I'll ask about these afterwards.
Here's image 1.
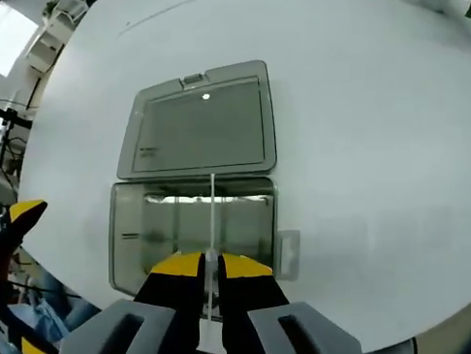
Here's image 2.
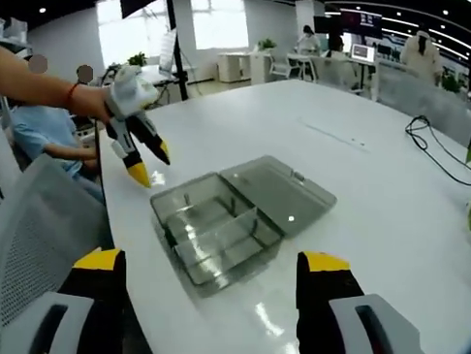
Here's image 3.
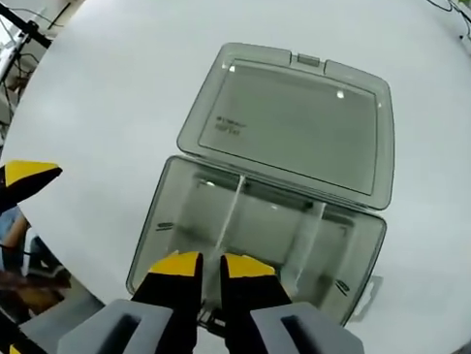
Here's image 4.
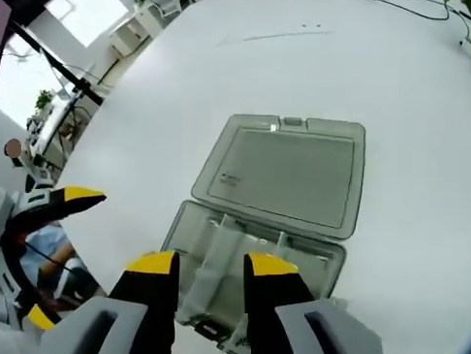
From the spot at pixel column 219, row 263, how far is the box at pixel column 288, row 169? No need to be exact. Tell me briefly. I get 12 cm.
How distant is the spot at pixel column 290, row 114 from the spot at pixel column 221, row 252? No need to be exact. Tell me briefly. Around 19 cm.
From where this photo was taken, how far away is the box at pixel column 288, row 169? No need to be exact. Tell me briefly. Roughly 20 cm from the viewpoint.
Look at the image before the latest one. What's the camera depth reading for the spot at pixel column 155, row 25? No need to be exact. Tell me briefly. Roughly 23 cm.
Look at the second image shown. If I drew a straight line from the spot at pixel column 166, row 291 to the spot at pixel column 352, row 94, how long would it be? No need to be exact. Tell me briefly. Roughly 117 cm in a straight line.
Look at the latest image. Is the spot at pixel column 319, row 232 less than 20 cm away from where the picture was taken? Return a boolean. True
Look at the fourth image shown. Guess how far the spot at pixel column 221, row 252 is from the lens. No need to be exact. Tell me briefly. Around 20 cm.
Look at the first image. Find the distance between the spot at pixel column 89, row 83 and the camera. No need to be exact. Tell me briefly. Somewhere near 33 cm.
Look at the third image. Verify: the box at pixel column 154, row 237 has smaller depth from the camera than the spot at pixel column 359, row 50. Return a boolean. True
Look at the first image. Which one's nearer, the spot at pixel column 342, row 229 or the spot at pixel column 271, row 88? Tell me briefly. The closer one is the spot at pixel column 342, row 229.
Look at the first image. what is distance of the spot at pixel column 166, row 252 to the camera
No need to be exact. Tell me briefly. Looks like 20 cm.
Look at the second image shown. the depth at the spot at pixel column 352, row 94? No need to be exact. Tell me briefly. Around 93 cm.
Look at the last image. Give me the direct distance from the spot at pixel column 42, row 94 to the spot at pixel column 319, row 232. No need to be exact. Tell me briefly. Around 344 cm, point to point.
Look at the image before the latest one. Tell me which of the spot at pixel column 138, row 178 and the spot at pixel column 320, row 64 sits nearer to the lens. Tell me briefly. It's the spot at pixel column 320, row 64.
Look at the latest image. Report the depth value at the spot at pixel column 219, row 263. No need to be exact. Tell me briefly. Somewhere near 20 cm.
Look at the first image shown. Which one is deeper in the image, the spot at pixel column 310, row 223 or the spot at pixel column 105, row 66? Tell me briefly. I think the spot at pixel column 105, row 66.
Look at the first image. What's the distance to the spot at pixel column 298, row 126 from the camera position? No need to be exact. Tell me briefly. 19 cm from the camera.
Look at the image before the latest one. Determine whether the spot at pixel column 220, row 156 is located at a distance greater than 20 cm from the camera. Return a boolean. False
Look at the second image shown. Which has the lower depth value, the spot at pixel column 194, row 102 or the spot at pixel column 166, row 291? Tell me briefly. The spot at pixel column 166, row 291 is closest.
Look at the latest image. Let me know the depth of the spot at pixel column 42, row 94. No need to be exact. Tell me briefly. 177 cm or so.
